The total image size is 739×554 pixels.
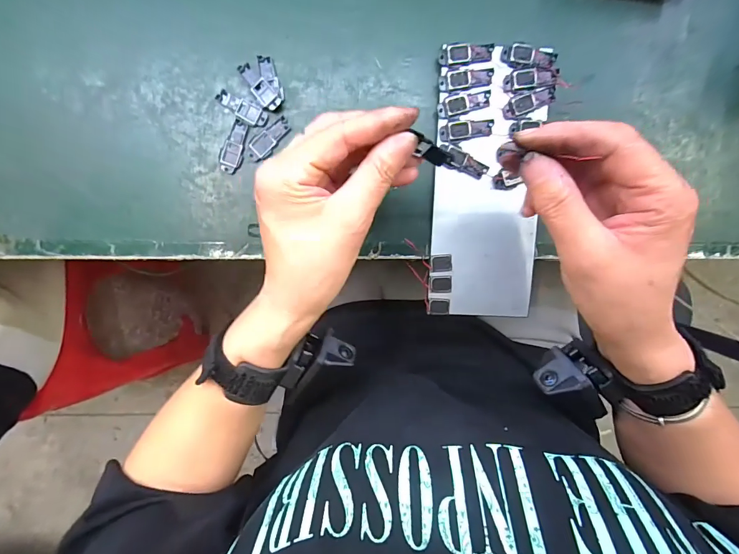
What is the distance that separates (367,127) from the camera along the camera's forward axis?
20.0 centimetres

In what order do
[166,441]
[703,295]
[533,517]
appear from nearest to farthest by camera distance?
[533,517] → [166,441] → [703,295]

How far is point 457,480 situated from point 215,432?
16.8cm

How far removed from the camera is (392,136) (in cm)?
20.9

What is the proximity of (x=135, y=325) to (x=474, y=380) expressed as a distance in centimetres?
105.2

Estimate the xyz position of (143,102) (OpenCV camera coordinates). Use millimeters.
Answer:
(-171, -132, 287)

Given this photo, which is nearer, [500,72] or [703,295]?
[500,72]

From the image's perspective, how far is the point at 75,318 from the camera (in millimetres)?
646

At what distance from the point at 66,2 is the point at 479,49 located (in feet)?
1.00

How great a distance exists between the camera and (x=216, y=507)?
261mm

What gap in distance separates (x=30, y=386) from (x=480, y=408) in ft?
2.10

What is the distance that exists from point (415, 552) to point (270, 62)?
32.8 centimetres

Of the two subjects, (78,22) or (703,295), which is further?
(703,295)

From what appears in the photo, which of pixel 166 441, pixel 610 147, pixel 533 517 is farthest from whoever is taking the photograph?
pixel 166 441

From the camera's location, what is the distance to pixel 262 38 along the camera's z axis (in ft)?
0.93

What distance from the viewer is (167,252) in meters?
0.30

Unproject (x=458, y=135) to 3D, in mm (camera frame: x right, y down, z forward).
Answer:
(66, -105, 282)

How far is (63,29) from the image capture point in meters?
0.28

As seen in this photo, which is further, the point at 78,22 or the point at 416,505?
the point at 78,22

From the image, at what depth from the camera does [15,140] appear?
28.7 centimetres

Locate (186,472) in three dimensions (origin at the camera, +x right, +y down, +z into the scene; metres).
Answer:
(-0.130, 0.139, 0.270)

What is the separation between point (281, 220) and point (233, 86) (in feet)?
0.50

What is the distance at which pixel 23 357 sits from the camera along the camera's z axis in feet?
1.71
